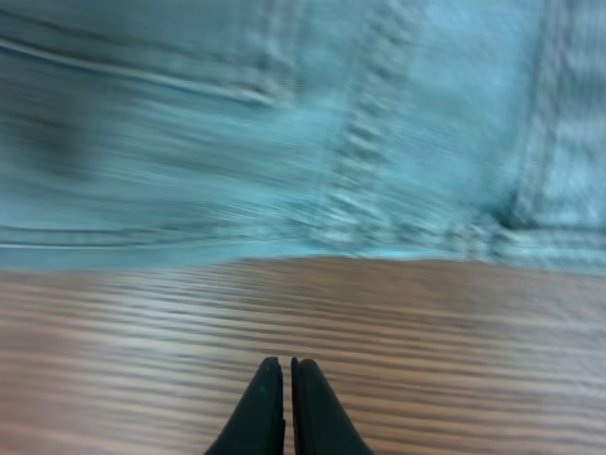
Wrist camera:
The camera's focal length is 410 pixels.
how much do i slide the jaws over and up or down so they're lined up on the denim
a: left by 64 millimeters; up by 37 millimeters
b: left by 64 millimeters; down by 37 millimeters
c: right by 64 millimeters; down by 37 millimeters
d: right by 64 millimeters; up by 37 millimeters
a: left by 64 millimeters; up by 37 millimeters
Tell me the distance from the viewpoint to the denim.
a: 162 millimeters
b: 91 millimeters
a: 162 millimeters
